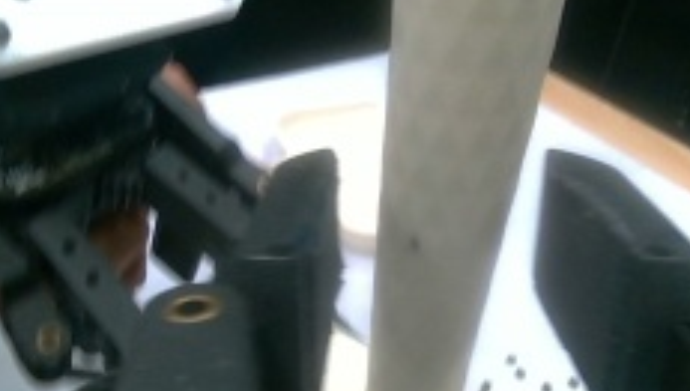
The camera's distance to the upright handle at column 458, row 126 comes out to 3.1 inches.
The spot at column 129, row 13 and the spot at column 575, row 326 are 4.7 inches apart.
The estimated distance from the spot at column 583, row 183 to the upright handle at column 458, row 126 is 0.9 inches.
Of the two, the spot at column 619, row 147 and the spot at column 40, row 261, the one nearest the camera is the spot at column 40, row 261.
